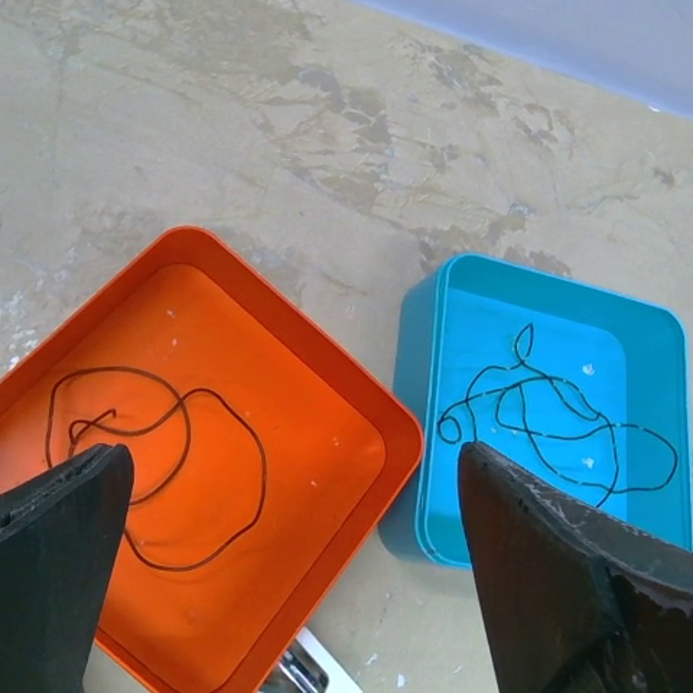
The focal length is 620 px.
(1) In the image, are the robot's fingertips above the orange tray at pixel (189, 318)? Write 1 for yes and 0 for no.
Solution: 0.
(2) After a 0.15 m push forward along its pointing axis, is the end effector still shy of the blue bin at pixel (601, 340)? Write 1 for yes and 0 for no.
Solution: 1
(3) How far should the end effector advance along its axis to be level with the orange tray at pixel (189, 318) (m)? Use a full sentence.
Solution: Counting only the direction the gripper points, the orange tray at pixel (189, 318) is ahead of the jaw tips by 0.185 m.
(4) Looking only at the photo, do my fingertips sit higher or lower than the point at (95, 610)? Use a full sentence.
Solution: The fingertips are higher in the photo.
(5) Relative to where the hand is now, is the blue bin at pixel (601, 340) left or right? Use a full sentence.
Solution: In the photo, the blue bin at pixel (601, 340) is found to the right of the gripper.
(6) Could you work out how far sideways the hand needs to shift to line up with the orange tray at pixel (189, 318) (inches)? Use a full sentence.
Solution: The left-right offset of the orange tray at pixel (189, 318) with respect to the end effector is 2.9 in to the left.
